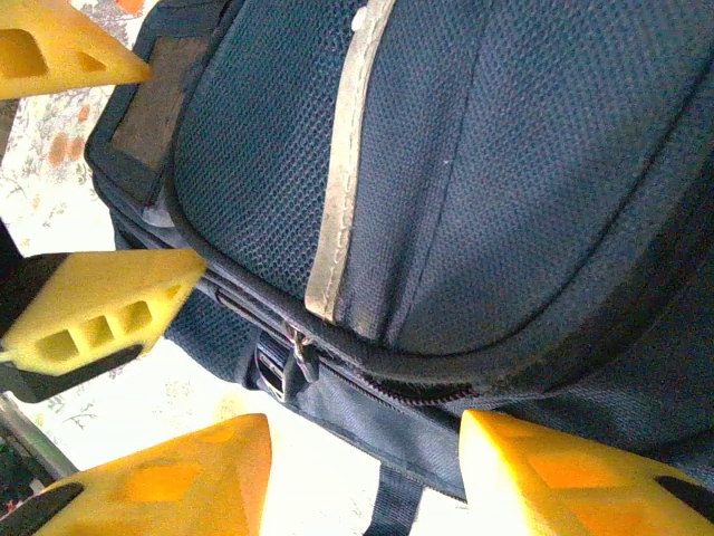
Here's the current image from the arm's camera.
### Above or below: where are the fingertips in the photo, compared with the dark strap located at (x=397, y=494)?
above

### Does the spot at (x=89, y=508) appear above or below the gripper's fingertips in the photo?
below

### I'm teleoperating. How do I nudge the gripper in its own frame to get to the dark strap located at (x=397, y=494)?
1.9 centimeters to the right; 13.0 centimeters down; 8.5 centimeters forward

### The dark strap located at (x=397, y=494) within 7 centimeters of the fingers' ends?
no

